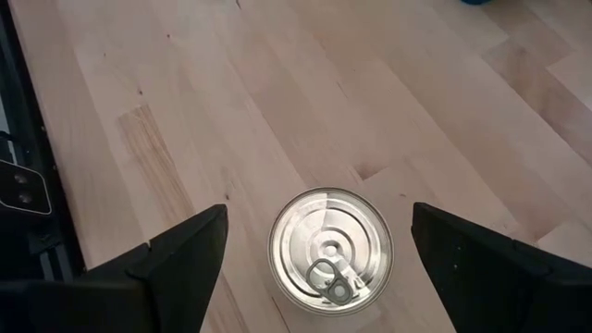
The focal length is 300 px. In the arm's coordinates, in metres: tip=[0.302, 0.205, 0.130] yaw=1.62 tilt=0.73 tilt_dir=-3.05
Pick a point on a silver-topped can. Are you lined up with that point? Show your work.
Silver-topped can: at (330, 249)
Where the gripper would land if lowered straight down: (314, 248)
Gap right in the picture ≈ 0.011 m
Gap up in the picture ≈ 0.000 m
Picture right, in the arm's axes = (cos(yaw), sin(yaw)) = (cos(1.62), sin(1.62)) = (-0.049, 0.999)
Picture up, in the arm's axes = (-sin(yaw), cos(yaw)) = (-0.999, -0.049)
Move = gap right × picture right + gap up × picture up = 0.011 × (-0.049, 0.999) + 0.000 × (-0.999, -0.049) = (-0.001, 0.011) m
New position = tip + move = (0.302, 0.205) + (-0.001, 0.011) = (0.301, 0.216) m
Distance to move = √((-0.001)² + 0.011²) = 0.011 m
Lined up (within 0.02 m)? 0.011 < 0.02, so yes
